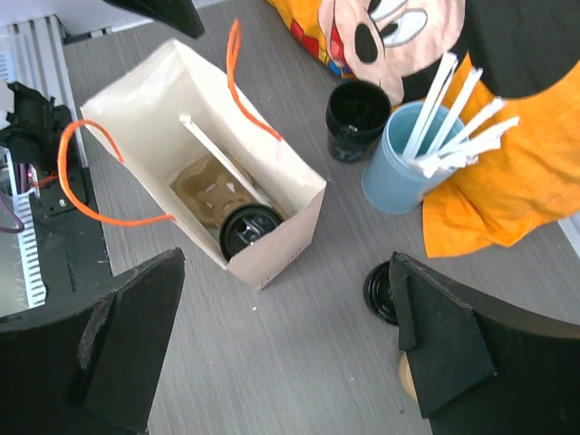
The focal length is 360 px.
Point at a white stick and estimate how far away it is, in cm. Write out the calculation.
Location: (474, 74)
Edge pixels: (433, 151), (477, 69)
Span in pixels = √((477 − 433)² + (151 − 69)²) = 93 px
True span ≈ 11.6 cm
Distance from the camera = focal length × true span ÷ span in pixels = 360 × 11.6 ÷ 93 = 44.9 cm
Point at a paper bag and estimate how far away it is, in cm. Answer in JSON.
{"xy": [176, 85], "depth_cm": 38.9}
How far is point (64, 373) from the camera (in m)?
0.07
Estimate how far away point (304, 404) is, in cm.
49.8
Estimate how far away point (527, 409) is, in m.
0.07
